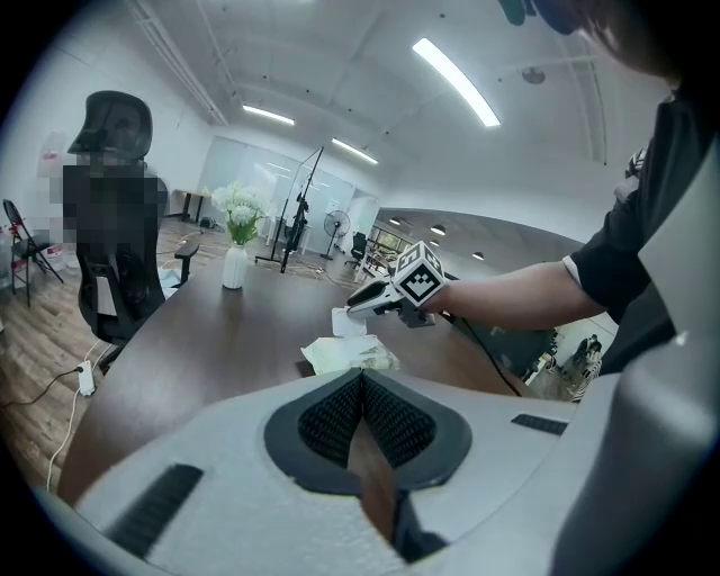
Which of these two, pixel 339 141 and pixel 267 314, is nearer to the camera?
pixel 267 314

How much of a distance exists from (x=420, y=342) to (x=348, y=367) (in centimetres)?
38.9

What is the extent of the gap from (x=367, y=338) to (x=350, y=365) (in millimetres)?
108

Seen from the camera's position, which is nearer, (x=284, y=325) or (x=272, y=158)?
(x=284, y=325)

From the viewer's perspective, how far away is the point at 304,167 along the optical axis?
402.0 centimetres

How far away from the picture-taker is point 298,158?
3.877 m

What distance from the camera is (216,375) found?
7.84 inches

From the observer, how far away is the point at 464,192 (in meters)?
2.884

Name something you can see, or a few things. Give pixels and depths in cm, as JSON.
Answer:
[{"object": "pack", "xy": [349, 356], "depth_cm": 29.1}]

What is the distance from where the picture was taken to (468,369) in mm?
510

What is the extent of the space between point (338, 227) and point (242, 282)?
4.658 m

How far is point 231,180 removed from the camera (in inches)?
135.09

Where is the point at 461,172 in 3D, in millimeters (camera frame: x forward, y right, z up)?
(2915, 2176, 2394)

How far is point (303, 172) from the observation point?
13.360 ft

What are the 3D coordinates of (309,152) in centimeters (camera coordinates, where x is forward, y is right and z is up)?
(390.0, -136.9, 366.1)

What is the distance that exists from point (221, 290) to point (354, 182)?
17.367ft

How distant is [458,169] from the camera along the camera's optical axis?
2986 mm

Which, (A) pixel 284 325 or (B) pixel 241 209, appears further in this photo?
(A) pixel 284 325
